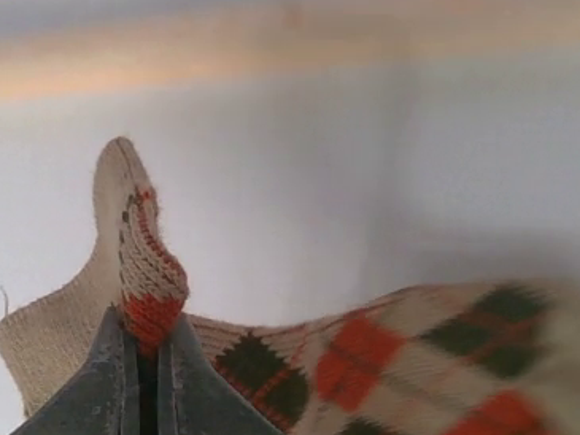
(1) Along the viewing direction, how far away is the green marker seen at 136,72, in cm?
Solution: I can't see the green marker here.
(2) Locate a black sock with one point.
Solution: The camera can't see the black sock from here.
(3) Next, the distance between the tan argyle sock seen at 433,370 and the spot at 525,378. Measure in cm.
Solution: 3.1 centimetres
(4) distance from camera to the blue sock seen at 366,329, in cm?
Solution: I don't see any blue sock in this image.
